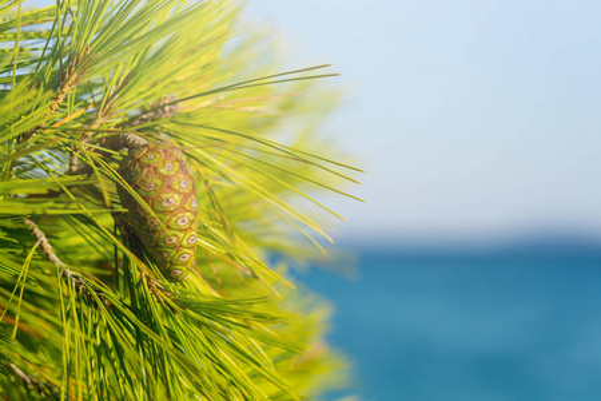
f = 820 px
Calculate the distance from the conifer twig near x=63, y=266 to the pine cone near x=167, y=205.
6.7 cm.
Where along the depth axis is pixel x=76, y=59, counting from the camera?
48.0 cm.
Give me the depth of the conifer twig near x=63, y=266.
45.4 cm.
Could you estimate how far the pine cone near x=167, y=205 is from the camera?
45.0 cm.
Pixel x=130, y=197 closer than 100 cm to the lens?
Yes.
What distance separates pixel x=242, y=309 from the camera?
44.9 cm.
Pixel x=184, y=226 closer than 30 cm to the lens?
No.
